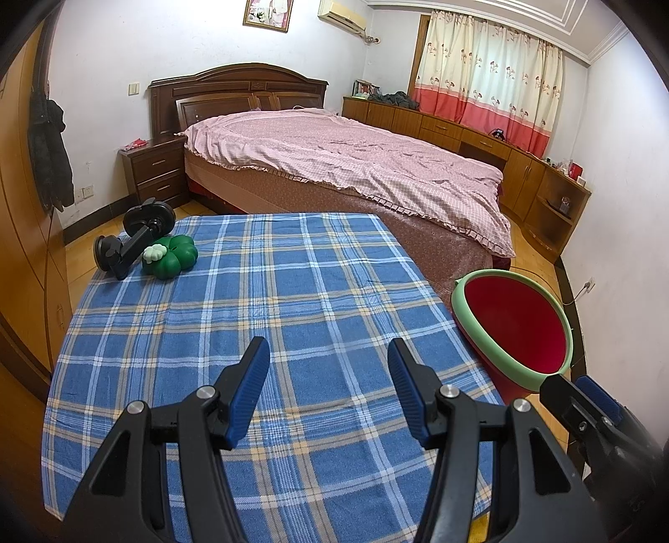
1. Let me know the depth of the table at (293, 293).
13 inches
2. Check whether the spot at pixel (508, 149) lies at a greater depth than the black clamp mount at (133, 237).
yes
3. how far apart the table at (293, 293) and the black clamp mount at (133, 237)
11 inches
4. The spot at pixel (163, 247) and the spot at pixel (461, 87): how much farther off is the second one?
75 inches
5. I'm trying to figure out how much farther back the spot at pixel (466, 113) is than the spot at pixel (151, 289). Any idea?
82 inches
6. How far off is the spot at pixel (286, 172) from whoever took this picture?
41 inches
7. Now find how far the spot at pixel (151, 289) is from the spot at pixel (461, 87).
140 inches
